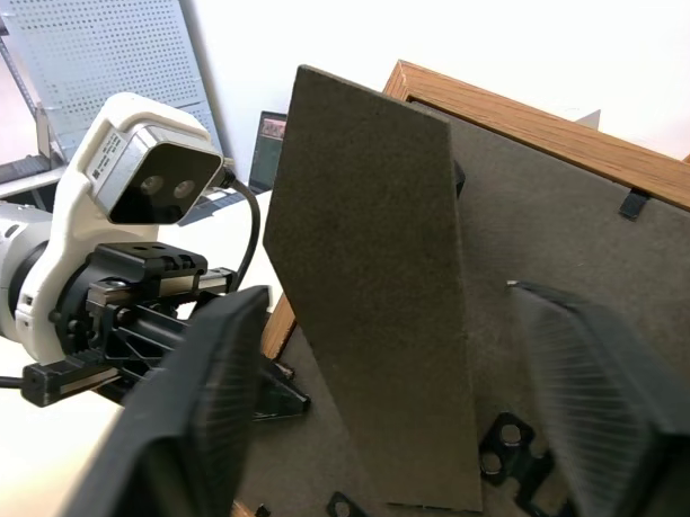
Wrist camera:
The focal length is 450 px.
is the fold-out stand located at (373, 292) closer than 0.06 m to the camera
no

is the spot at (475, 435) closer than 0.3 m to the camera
yes

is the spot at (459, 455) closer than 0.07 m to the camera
no

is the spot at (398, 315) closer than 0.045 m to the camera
no

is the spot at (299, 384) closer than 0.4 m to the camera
yes

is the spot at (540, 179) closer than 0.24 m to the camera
yes

